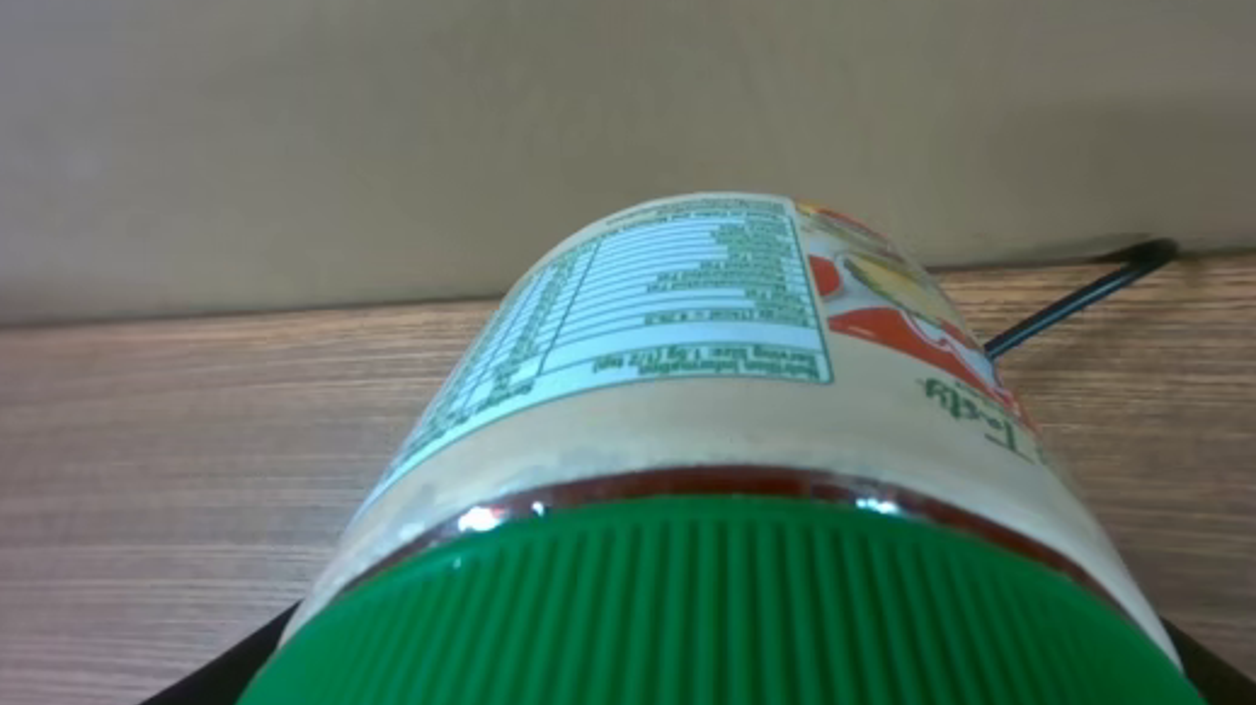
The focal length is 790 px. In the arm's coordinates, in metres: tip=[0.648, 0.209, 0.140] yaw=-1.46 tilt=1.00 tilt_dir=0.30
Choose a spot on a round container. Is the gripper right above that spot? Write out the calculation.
Round container: at (723, 509)
Where the gripper would land: (722, 567)
Offset right in the picture ≈ 0.012 m
Offset up in the picture ≈ -0.003 m
Picture right, in the arm's axes = (cos(yaw), sin(yaw)) = (cos(-1.46), sin(-1.46)) = (0.111, -0.994)
Picture up, in the arm's axes = (-sin(yaw), cos(yaw)) = (0.994, 0.111)
Move = offset right × picture right + offset up × picture up = 0.012 × (0.111, -0.994) + (-0.003) × (0.994, 0.111) = (-0.002, -0.012) m
Target = tip + move = (0.648, 0.209) + (-0.002, -0.012) = (0.646, 0.197) m
Length of the move = √((-0.002)² + (-0.012)²) = 0.012 m
Lined up (within 0.02 m)? 0.012 < 0.02, so yes
